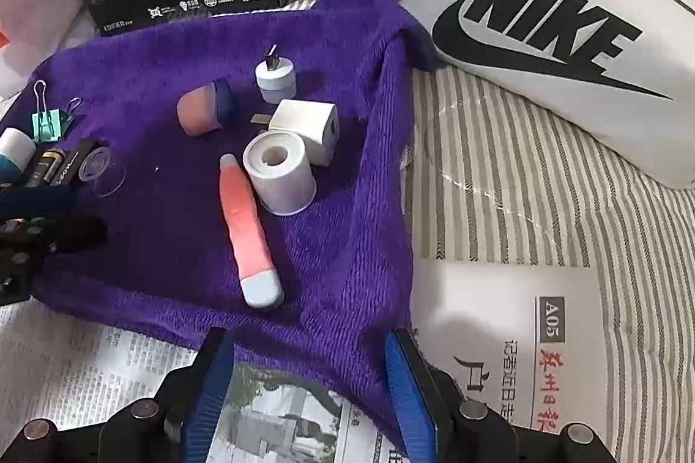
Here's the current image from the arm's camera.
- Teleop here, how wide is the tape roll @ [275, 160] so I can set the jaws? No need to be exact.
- 3 cm
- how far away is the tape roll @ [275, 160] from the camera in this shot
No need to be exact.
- 17 cm
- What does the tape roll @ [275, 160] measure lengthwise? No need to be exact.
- 4 cm
